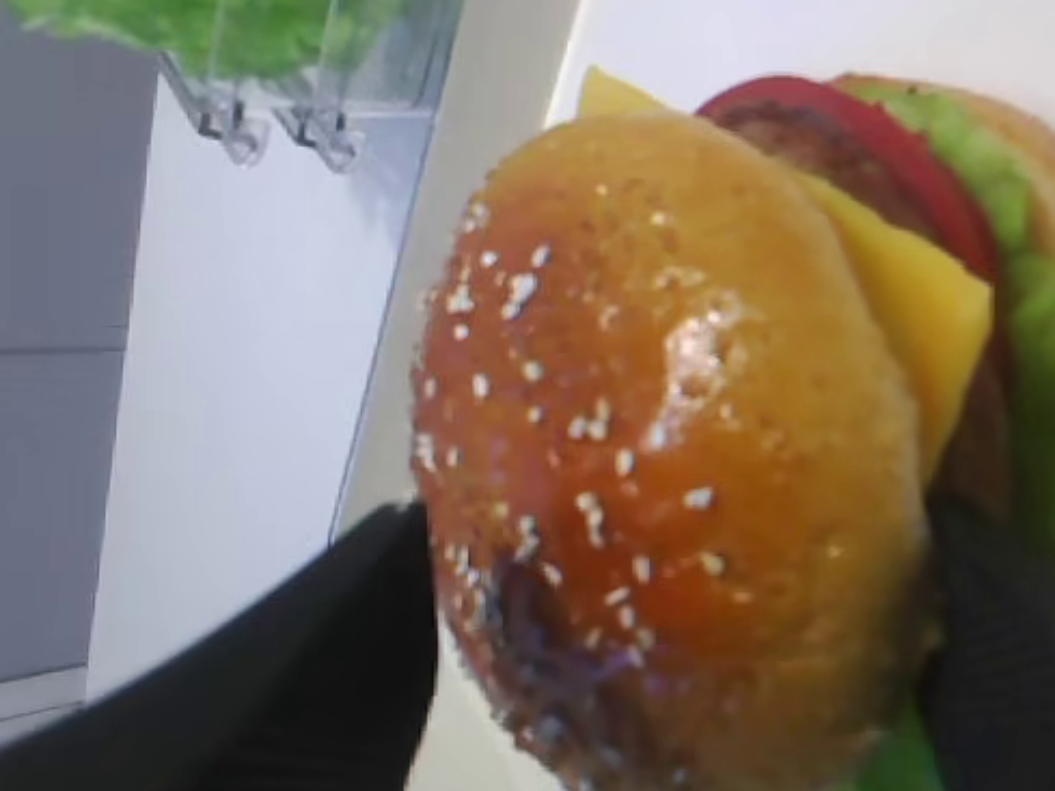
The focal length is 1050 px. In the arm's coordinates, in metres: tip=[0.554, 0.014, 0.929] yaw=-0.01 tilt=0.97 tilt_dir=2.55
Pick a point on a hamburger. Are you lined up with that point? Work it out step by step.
Hamburger: pixel (678, 488)
Going straight down, the gripper lands at: (667, 615)
Error right in the picture: about 0.025 m
Error up in the picture: about 0.015 m
Picture right, in the arm's axes = (cos(yaw), sin(yaw)) = (cos(-0.01), sin(-0.01)) = (1.000, -0.010)
Picture up, in the arm's axes = (-sin(yaw), cos(yaw)) = (0.010, 1.000)
Move = error right * picture right + error up * picture up = 0.025 * (1.000, -0.010) + 0.015 * (0.010, 1.000) = (0.025, 0.015) m
Goal = tip + move = (0.554, 0.014) + (0.025, 0.015) = (0.579, 0.029) m
Length of the move = sqrt(0.025^2 + 0.015^2) = 0.029 m
Lined up (within 0.02 m)? 0.029 >= 0.02, so no
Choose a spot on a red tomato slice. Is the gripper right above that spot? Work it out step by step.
Red tomato slice: pixel (872, 143)
Going straight down, the gripper lands at: (667, 615)
Error right in the picture: about 0.014 m
Error up in the picture: about 0.056 m
Picture right, in the arm's axes = (cos(yaw), sin(yaw)) = (cos(-0.01), sin(-0.01)) = (1.000, -0.010)
Picture up, in the arm's axes = (-sin(yaw), cos(yaw)) = (0.010, 1.000)
Move = error right * picture right + error up * picture up = 0.014 * (1.000, -0.010) + 0.056 * (0.010, 1.000) = (0.015, 0.056) m
Goal = tip + move = (0.554, 0.014) + (0.015, 0.056) = (0.569, 0.070) m
Length of the move = sqrt(0.015^2 + 0.056^2) = 0.058 m
Lined up (within 0.02 m)? 0.058 >= 0.02, so no
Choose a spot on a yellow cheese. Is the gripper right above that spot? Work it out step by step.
Yellow cheese: pixel (915, 315)
Going straight down, the gripper lands at: (667, 615)
Error right in the picture: about 0.030 m
Error up in the picture: about 0.032 m
Picture right, in the arm's axes = (cos(yaw), sin(yaw)) = (cos(-0.01), sin(-0.01)) = (1.000, -0.010)
Picture up, in the arm's axes = (-sin(yaw), cos(yaw)) = (0.010, 1.000)
Move = error right * picture right + error up * picture up = 0.030 * (1.000, -0.010) + 0.032 * (0.010, 1.000) = (0.030, 0.032) m
Goal = tip + move = (0.554, 0.014) + (0.030, 0.032) = (0.584, 0.046) m
Length of the move = sqrt(0.030^2 + 0.032^2) = 0.044 m
Lined up (within 0.02 m)? 0.044 >= 0.02, so no
